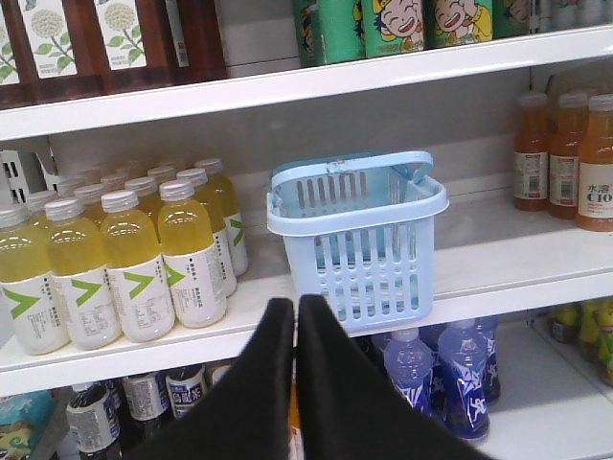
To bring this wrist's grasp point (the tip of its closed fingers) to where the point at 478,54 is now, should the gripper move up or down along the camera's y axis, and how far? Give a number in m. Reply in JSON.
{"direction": "up", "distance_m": 0.196}

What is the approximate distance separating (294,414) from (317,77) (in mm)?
438

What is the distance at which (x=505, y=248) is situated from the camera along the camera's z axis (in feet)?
2.301

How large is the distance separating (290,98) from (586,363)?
76.8cm

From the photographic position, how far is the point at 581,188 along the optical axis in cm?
71.2

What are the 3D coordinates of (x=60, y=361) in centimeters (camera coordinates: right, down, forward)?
(-28.6, 18.5, 58.0)

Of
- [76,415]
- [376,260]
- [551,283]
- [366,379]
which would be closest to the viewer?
[366,379]

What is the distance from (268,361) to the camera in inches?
3.32

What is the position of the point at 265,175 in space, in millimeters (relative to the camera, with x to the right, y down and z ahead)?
(-56, -65, 888)

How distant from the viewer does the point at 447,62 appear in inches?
19.90

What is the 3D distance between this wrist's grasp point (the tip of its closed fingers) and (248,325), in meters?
0.493

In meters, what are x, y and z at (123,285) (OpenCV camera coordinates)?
(-0.203, 0.088, 0.558)

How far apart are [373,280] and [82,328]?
0.351 meters

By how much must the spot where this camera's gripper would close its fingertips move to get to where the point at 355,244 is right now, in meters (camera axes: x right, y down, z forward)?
(0.064, 0.007, 0.381)

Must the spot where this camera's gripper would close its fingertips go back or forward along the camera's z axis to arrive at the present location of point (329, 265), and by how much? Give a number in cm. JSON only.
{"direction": "forward", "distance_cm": 38.7}

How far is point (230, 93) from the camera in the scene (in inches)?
19.65

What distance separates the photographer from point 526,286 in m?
0.598

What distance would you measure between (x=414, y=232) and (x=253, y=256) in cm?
36.5

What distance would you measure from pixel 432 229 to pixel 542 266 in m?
0.225

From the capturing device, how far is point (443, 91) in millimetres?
871

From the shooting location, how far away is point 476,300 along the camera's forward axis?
0.597 m

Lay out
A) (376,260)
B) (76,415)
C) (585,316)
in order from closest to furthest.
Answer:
(376,260) < (76,415) < (585,316)

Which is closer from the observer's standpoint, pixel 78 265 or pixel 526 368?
pixel 78 265

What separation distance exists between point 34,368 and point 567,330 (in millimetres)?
906

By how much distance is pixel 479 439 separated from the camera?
738 millimetres

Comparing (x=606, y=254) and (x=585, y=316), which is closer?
(x=606, y=254)

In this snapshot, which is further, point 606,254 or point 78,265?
point 606,254
